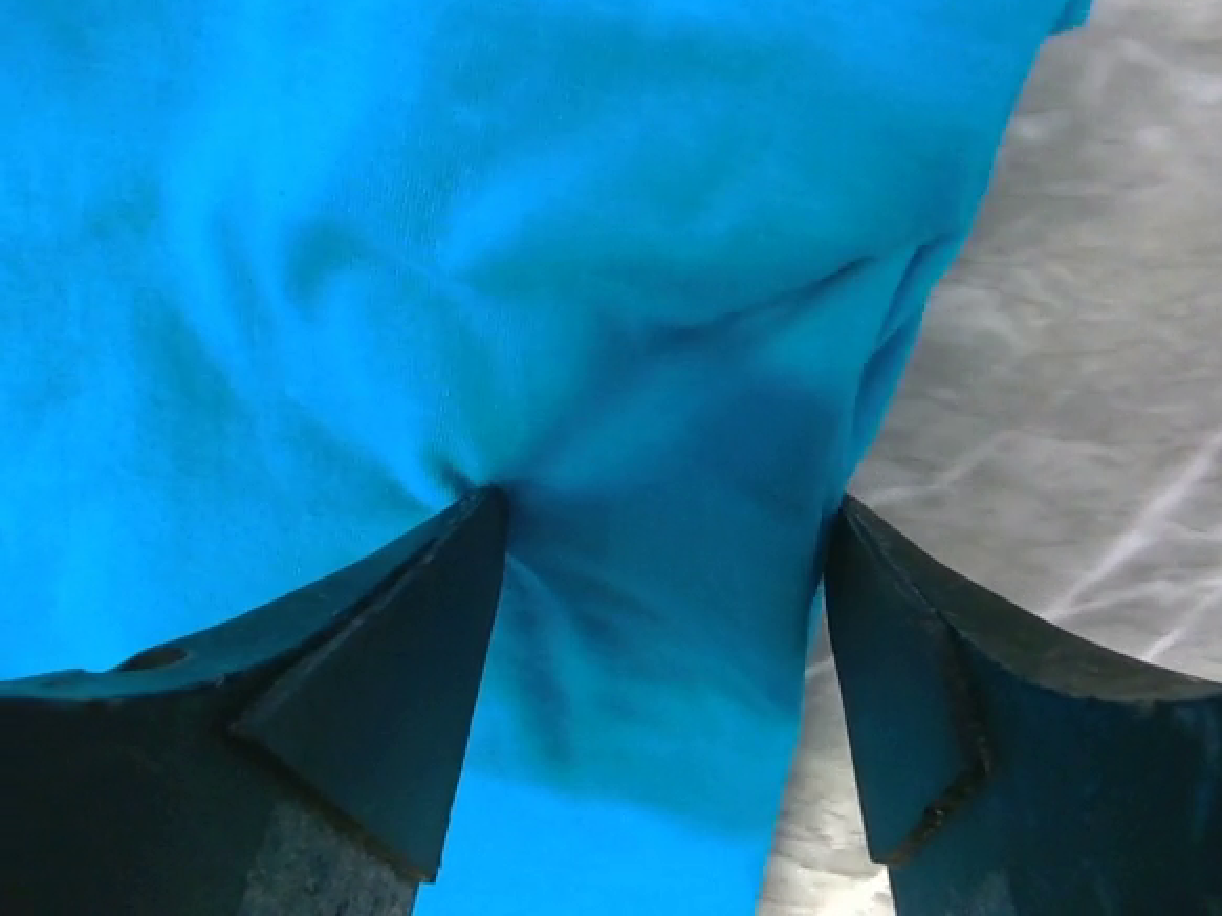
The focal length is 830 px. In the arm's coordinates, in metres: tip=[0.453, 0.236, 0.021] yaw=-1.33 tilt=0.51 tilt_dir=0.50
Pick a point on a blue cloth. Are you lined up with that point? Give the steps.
Blue cloth: at (399, 208)
Spot straight below the gripper: (658, 510)
Gap right in the image ≈ -0.042 m
Gap up in the image ≈ 0.054 m
Image right, in the arm's axes = (cos(yaw), sin(yaw)) = (cos(-1.33), sin(-1.33)) = (0.238, -0.971)
Image up, in the arm's axes = (-sin(yaw), cos(yaw)) = (0.971, 0.238)
Move = gap right · image right + gap up · image up = -0.042 · (0.238, -0.971) + 0.054 · (0.971, 0.238) = (0.042, 0.054) m
Goal = tip + move = (0.453, 0.236) + (0.042, 0.054) = (0.495, 0.290) m
Distance to move = √(0.042² + 0.054²) = 0.068 m
Lined up (within 0.02 m)? 0.068 ≥ 0.02, so no
